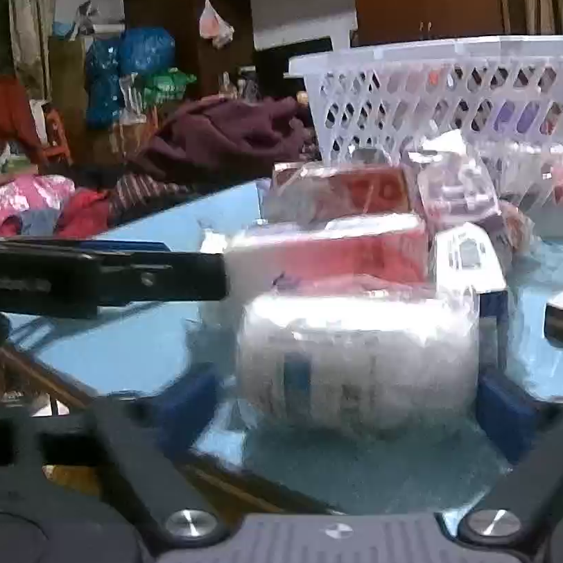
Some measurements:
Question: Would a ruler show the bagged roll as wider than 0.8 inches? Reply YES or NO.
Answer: YES

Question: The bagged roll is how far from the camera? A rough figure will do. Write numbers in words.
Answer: five inches

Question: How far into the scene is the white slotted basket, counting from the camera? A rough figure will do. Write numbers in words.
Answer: eleven inches

